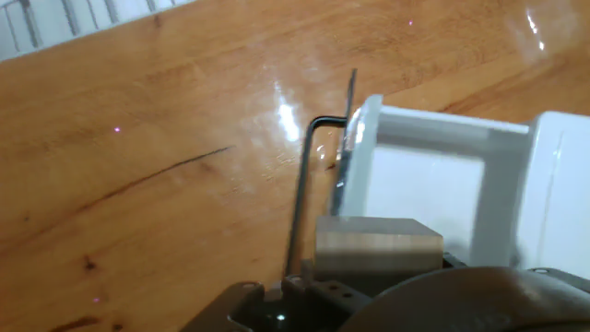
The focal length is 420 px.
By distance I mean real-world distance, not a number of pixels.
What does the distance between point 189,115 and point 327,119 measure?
5.91 inches

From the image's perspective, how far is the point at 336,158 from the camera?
1.487 feet

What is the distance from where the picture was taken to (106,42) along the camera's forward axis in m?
0.454

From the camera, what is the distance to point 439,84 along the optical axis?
0.459 metres

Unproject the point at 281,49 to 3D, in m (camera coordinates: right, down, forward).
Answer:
(-0.021, -0.130, 0.458)

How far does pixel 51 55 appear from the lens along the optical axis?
45.1cm

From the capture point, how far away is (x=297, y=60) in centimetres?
45.7

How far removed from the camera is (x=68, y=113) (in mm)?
449

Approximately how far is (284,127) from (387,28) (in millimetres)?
158

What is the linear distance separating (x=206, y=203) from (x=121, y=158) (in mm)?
104

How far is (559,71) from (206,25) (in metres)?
0.391

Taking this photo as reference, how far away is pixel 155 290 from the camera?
1.454 ft

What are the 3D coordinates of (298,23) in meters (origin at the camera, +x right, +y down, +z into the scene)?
(-0.003, -0.159, 0.460)

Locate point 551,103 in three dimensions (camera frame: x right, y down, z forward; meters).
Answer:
(0.275, -0.070, 0.460)

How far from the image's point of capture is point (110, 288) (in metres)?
0.442

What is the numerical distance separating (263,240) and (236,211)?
0.042 metres

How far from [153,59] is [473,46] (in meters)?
0.350

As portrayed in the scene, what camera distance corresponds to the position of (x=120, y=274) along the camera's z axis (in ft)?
1.452
